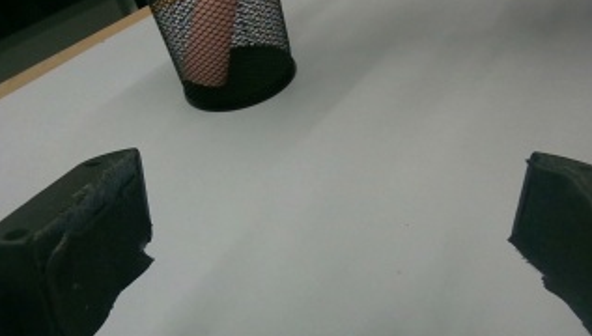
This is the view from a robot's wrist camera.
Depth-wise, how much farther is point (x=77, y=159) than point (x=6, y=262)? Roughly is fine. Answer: It's 20 centimeters farther away.
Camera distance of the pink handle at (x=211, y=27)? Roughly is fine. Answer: 25 centimeters or so.
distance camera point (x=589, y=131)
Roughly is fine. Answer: About 20 centimeters.
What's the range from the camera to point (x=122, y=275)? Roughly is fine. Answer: Somewhere near 8 centimeters.
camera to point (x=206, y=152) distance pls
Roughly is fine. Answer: 24 centimeters, roughly.
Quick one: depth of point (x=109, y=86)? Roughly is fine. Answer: Roughly 34 centimeters.
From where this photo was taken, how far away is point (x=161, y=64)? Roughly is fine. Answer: Roughly 35 centimeters.
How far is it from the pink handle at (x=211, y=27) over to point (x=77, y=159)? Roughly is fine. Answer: They're about 12 centimeters apart.
